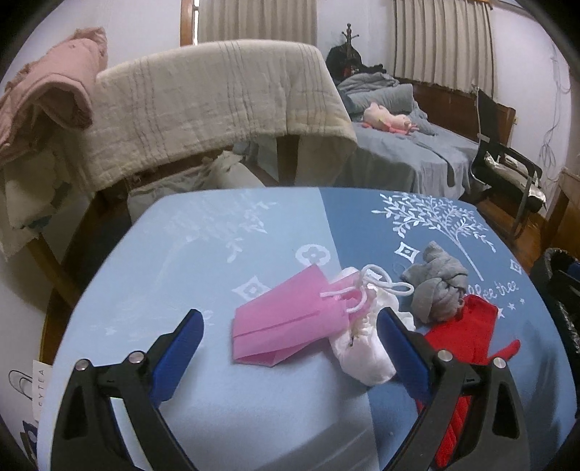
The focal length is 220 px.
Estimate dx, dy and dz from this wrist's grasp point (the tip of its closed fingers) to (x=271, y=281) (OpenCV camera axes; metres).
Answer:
(-0.016, -0.005, 0.061)

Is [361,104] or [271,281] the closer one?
[271,281]

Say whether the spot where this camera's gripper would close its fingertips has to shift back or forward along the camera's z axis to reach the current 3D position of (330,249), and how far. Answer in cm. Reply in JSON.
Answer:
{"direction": "forward", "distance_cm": 9.1}

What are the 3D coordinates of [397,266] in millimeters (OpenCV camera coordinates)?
(106, 19, 202)

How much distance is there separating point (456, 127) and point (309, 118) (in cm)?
241.7

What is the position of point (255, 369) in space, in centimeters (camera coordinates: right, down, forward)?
(-2.3, 8.2, 13.1)

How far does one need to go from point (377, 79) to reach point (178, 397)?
188.2 centimetres

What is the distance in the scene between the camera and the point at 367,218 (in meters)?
0.266

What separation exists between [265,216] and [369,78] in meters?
1.695

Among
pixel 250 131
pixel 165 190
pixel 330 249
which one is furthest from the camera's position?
pixel 165 190

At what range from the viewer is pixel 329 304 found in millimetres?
117

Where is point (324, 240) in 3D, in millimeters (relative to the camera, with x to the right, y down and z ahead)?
(36, -7, 232)

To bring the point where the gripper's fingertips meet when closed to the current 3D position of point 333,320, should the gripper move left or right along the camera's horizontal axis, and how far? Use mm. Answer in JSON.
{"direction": "right", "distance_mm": 24}

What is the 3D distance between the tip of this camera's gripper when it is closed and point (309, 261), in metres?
0.083

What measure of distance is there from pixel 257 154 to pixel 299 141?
51.53 inches

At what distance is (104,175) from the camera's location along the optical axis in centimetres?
35.2

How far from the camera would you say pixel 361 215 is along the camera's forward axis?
27.0cm

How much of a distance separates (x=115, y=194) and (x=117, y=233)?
2.100ft

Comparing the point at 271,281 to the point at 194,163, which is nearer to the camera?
the point at 271,281

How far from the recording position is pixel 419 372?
0.062 metres

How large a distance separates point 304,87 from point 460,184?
3.507 feet

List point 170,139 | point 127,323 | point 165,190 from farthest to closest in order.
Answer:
point 165,190
point 170,139
point 127,323

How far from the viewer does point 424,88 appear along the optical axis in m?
1.818

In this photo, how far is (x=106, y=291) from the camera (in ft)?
0.568

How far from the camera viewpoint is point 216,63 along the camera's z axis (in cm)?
33.9

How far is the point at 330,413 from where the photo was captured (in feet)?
0.349

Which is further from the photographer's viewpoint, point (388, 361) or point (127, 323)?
point (127, 323)
